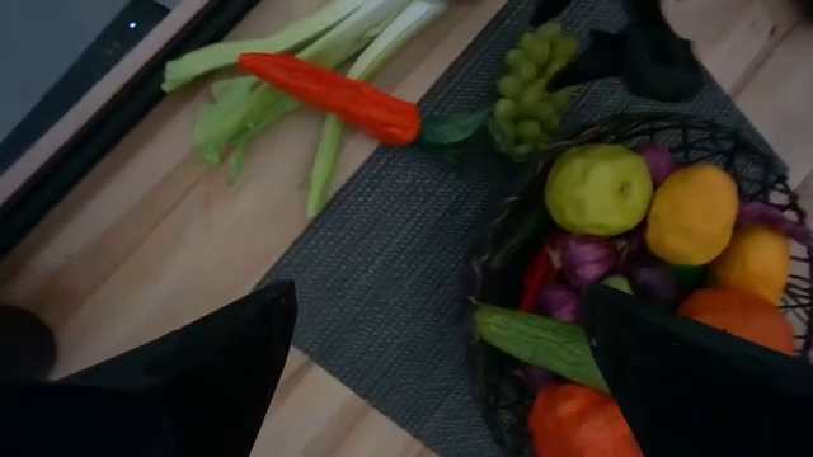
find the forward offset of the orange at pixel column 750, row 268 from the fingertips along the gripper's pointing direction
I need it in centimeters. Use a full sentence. The approach depth from the fingertips to the orange at pixel column 750, row 268 is about 20.0 cm.
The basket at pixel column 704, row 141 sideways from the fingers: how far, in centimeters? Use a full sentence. I need to move sideways to line up with the basket at pixel column 704, row 141, and the move is 23.5 cm to the right.
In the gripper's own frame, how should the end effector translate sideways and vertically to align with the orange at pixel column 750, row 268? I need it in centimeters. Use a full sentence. In the gripper frame, pointing the fingers straight at the orange at pixel column 750, row 268 calls for a shift of 26.1 cm to the right and 8.3 cm down.
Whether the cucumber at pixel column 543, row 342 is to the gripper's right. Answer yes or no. Yes
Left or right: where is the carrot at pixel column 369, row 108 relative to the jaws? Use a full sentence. To line up with the carrot at pixel column 369, row 108, the gripper must shift left.
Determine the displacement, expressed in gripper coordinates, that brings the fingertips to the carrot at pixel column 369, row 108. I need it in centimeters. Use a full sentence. Using the gripper's own axes, the move from the fingertips to the carrot at pixel column 369, row 108 is 4.3 cm to the left, 3.7 cm up and 24.2 cm forward.
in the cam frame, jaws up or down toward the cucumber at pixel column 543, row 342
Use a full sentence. In the gripper's camera frame, the direction toward the cucumber at pixel column 543, row 342 is down.
